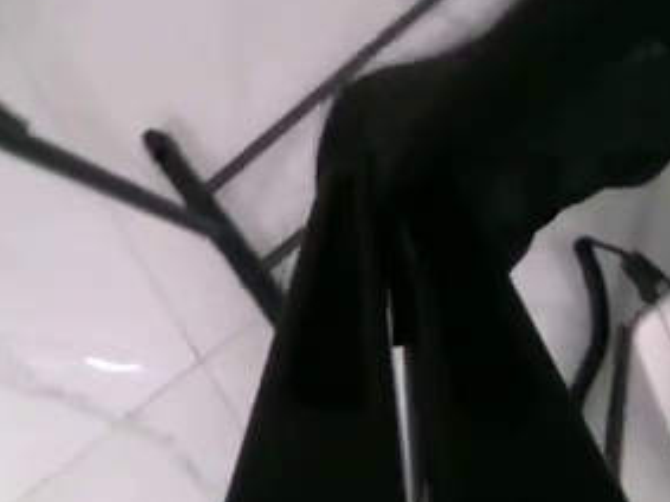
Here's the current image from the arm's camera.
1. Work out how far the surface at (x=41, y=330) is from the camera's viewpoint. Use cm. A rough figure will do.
approx. 111 cm
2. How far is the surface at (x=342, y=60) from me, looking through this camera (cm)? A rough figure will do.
approx. 108 cm
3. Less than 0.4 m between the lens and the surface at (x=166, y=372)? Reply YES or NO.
NO
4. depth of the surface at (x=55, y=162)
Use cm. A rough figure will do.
approx. 68 cm
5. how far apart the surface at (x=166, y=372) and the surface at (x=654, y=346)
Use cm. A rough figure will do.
approx. 63 cm
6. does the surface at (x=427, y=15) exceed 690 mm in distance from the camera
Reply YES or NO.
YES
